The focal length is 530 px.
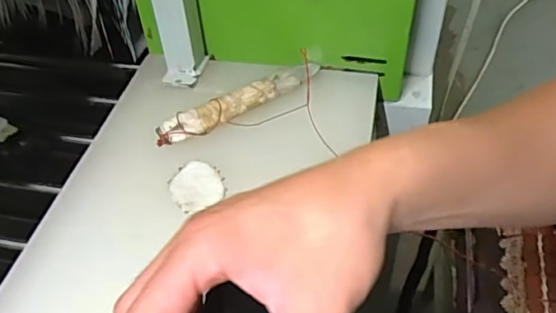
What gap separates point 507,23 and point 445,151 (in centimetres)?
175.2

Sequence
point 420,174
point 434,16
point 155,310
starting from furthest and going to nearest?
point 434,16
point 420,174
point 155,310

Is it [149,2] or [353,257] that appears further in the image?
[149,2]

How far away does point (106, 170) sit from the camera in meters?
0.430

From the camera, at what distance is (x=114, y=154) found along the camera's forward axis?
1.432 feet

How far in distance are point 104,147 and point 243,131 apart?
0.118m

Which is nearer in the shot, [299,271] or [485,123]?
[299,271]

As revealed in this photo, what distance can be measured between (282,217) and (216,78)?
294mm

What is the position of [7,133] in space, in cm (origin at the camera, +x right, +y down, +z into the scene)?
(-25.9, -2.2, 50.0)

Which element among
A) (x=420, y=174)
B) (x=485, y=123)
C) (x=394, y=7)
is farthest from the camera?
(x=394, y=7)

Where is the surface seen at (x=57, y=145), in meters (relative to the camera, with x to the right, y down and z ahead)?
(-0.229, -0.012, 0.545)

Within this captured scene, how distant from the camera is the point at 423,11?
493 mm

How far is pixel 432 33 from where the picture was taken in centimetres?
51.3

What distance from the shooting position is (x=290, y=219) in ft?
0.775

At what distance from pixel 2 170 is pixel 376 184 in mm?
396

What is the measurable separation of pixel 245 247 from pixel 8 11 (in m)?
0.447

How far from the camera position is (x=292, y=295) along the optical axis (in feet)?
0.748

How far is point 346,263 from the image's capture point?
23.1 centimetres

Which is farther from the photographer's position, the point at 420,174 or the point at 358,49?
the point at 358,49

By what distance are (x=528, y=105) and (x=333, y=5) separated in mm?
338

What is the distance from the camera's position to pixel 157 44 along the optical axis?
538 millimetres

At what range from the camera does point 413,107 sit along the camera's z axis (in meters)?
0.521

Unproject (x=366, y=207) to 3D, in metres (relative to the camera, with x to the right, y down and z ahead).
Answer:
(0.041, 0.023, 0.243)
